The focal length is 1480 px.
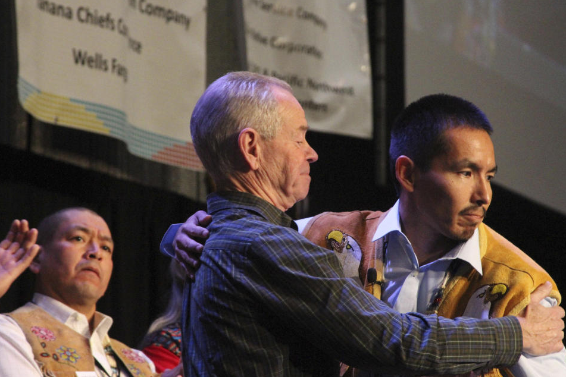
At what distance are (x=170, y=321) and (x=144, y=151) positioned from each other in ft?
2.73

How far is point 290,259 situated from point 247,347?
0.70ft

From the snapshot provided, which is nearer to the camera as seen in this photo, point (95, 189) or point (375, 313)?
point (375, 313)

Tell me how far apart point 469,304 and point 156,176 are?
4.47 metres

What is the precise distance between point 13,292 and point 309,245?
3815 millimetres

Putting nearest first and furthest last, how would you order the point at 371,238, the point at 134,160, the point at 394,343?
1. the point at 394,343
2. the point at 371,238
3. the point at 134,160

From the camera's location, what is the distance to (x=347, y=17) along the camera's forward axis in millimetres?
9344

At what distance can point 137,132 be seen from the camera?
711cm

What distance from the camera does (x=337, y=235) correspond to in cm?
437

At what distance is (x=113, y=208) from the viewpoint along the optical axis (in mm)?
7648

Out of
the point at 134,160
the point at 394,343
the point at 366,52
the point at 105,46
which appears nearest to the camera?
the point at 394,343

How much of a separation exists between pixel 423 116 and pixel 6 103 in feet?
9.17

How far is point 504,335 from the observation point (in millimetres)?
3350

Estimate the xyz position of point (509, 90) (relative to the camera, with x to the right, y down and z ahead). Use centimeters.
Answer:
(153, -66, 995)

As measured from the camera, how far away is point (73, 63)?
6363 mm

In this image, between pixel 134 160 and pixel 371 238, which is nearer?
pixel 371 238

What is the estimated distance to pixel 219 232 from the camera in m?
3.45

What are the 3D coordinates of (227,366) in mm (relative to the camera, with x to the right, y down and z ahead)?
(-120, 386, 3197)

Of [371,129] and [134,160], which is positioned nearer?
[134,160]

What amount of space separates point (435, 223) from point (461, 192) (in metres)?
0.14

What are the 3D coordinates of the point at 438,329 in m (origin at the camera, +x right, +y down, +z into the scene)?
(0.34, 0.31, 3.23)

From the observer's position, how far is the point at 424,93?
10.2 metres

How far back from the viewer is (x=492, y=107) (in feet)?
32.7
